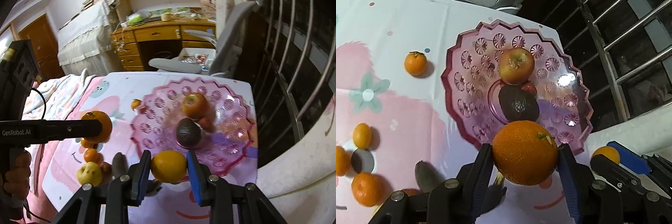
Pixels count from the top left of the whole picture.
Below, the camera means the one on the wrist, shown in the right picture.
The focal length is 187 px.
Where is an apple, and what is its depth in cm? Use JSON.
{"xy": [516, 66], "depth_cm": 31.2}
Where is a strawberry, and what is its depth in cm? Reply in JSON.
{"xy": [529, 87], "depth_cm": 34.4}
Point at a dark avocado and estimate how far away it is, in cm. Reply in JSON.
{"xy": [519, 106], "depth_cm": 29.9}
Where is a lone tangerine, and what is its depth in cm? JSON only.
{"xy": [415, 63], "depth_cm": 25.6}
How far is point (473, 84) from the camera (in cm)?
30.2
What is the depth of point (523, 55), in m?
0.320
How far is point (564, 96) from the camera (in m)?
0.379
